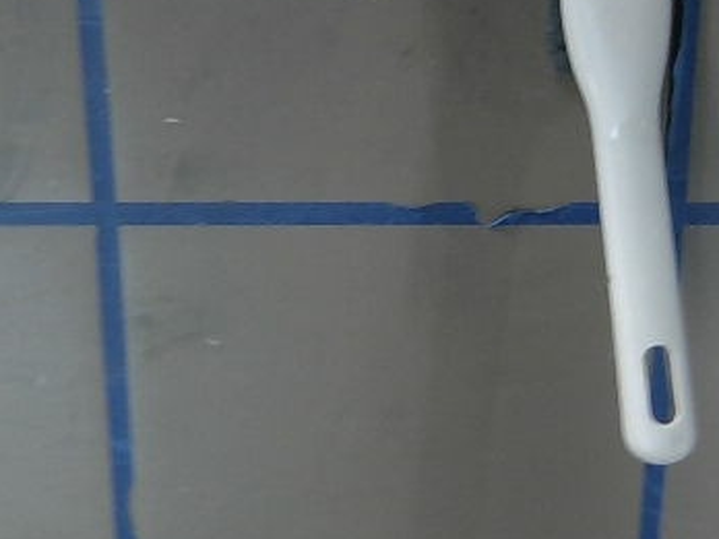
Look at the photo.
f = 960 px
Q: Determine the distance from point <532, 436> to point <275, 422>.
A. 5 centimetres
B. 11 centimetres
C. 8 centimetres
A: B
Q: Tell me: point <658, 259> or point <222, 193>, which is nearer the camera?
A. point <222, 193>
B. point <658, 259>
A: B
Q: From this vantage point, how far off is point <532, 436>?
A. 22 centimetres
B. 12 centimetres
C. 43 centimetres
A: C
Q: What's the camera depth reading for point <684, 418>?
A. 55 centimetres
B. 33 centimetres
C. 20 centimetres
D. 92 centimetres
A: B
